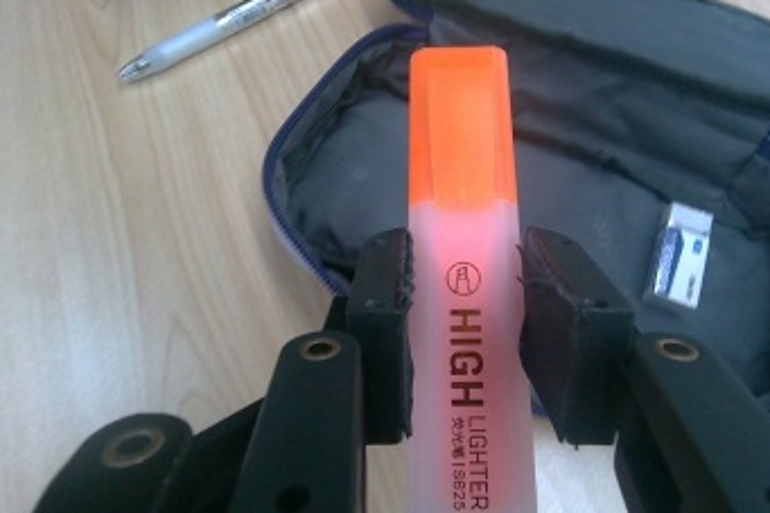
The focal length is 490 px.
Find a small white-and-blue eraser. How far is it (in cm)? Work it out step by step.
Pixel: (680, 254)
Endpoints: (658, 251), (705, 259)
Size in the image = √((705 - 658)² + (259 - 251)²) = 48 px
Real size ≈ 1.8 cm
Distance = focal length · real size / size in the image = 490 · 1.8 / 48 = 18.4 cm
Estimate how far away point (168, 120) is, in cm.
23.1
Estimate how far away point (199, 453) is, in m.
0.060
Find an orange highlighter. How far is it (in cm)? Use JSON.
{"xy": [464, 299], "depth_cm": 8.9}
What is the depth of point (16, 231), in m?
0.205
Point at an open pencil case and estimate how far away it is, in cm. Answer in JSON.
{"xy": [624, 197], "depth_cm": 21.6}
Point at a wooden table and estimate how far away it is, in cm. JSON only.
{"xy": [82, 254], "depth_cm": 20.2}
